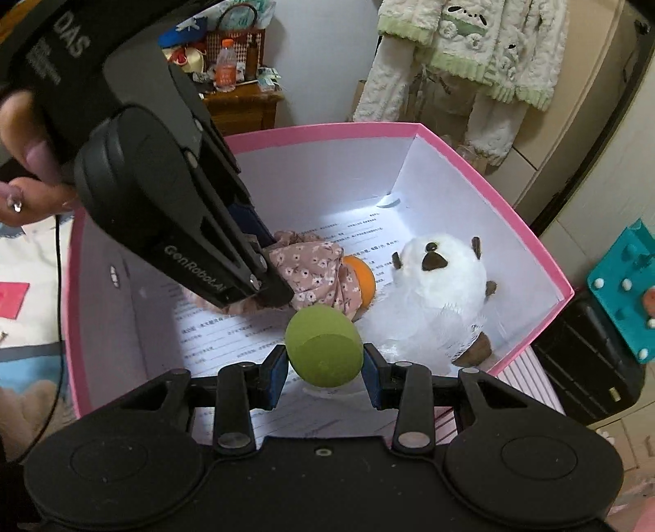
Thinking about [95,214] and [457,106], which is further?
[457,106]

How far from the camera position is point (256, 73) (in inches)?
30.39

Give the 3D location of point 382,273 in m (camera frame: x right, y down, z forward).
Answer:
(0.053, -0.008, 0.273)

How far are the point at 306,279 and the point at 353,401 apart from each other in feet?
0.305

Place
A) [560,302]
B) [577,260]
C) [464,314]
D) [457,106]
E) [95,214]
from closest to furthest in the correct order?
[95,214], [560,302], [464,314], [577,260], [457,106]

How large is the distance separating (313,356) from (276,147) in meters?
0.150

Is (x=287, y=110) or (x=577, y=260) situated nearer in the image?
(x=577, y=260)

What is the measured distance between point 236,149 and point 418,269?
156mm

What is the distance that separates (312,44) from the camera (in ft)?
3.054

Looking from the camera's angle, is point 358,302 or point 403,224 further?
point 403,224

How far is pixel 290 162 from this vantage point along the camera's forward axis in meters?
0.222

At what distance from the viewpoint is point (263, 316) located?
23.0 cm

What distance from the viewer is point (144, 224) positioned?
7.0 cm

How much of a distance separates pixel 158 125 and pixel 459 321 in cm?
18.0

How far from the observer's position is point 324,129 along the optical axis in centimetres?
20.8

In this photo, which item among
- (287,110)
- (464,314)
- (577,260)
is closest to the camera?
(464,314)

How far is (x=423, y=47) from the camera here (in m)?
0.510

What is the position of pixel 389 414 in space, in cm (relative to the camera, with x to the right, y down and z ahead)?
(4.8, 9.5, 20.0)

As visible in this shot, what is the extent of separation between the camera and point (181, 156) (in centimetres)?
9.5

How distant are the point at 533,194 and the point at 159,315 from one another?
1.145m

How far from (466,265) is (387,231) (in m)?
0.112

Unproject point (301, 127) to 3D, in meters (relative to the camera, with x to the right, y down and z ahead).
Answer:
(-0.015, -0.112, 0.200)

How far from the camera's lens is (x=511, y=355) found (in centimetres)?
13.2
